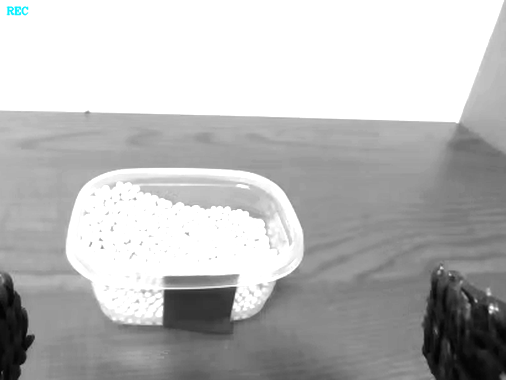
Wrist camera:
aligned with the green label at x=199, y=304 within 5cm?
no

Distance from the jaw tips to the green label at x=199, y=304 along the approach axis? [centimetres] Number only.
13.3

